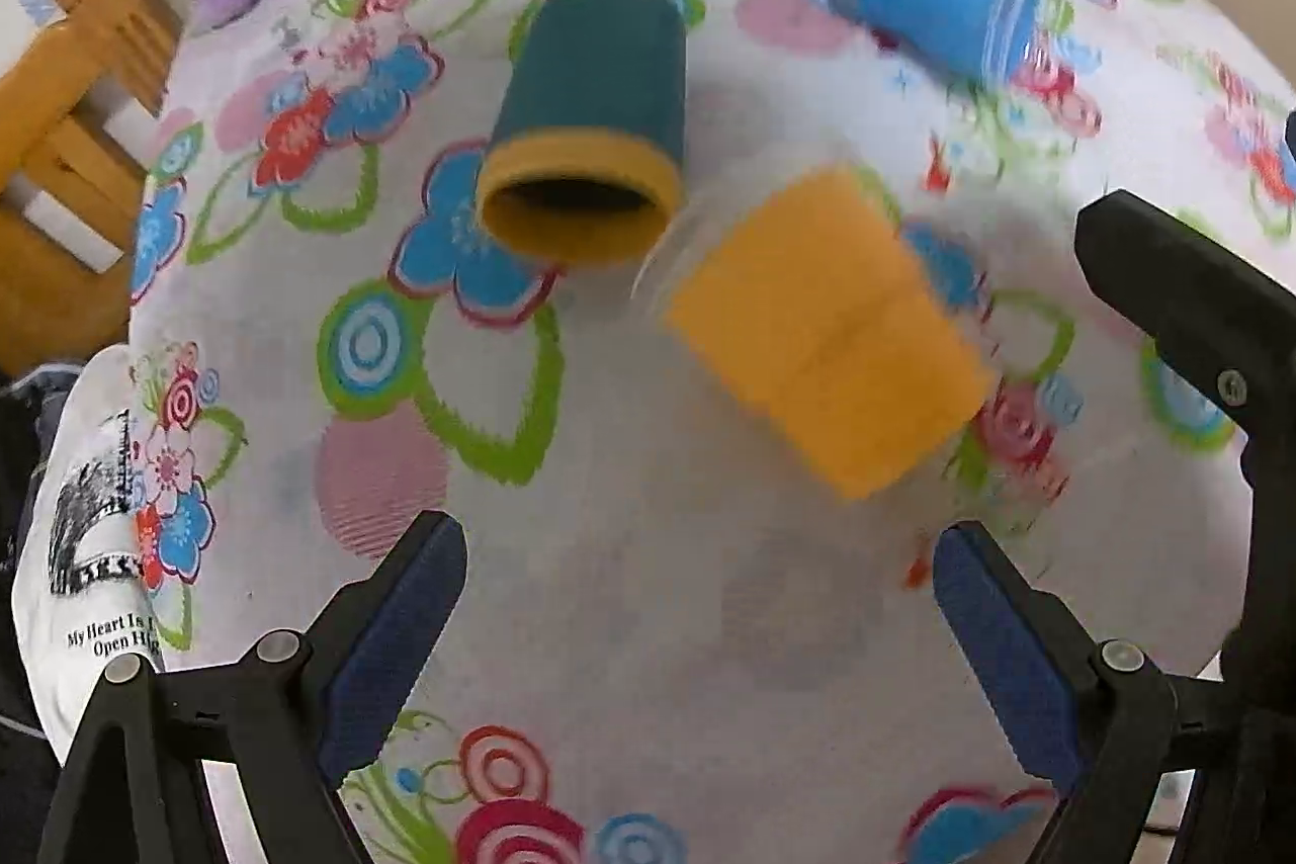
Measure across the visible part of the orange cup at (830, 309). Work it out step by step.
True span ~ 5.8 cm
Opposite edges: (740, 400), (900, 240)
Apparent span = sqrt((900 - 740)**2 + (400 - 240)**2) = 226 px
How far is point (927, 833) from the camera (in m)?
0.135
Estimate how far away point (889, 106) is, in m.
0.240
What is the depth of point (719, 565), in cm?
17.6
